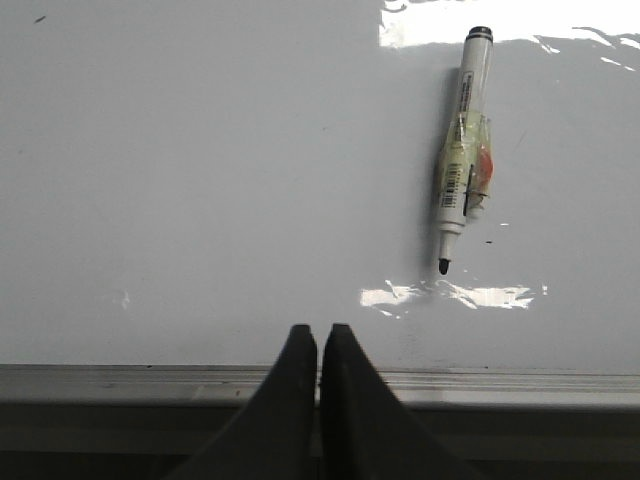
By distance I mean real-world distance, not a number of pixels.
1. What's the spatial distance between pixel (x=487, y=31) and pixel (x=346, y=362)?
My estimate is 24.0 cm.
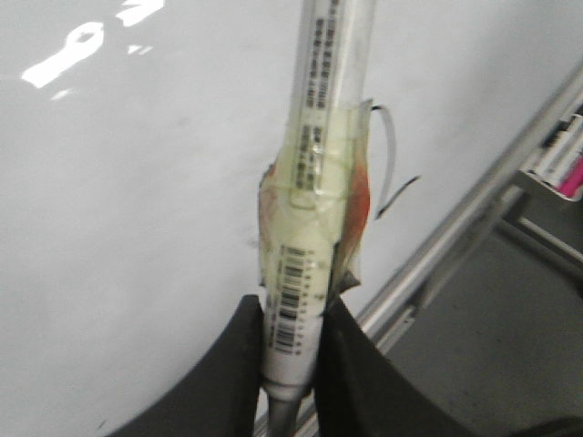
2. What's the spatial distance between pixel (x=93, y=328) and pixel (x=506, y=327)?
My estimate is 110.2 cm.
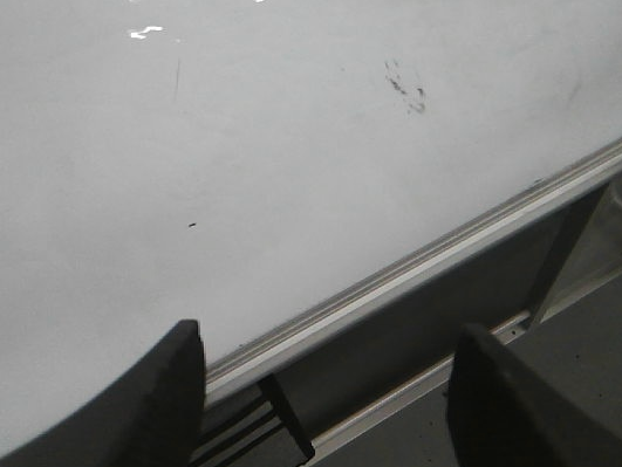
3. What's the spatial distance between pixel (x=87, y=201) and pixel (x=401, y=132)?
My estimate is 14.0 cm.
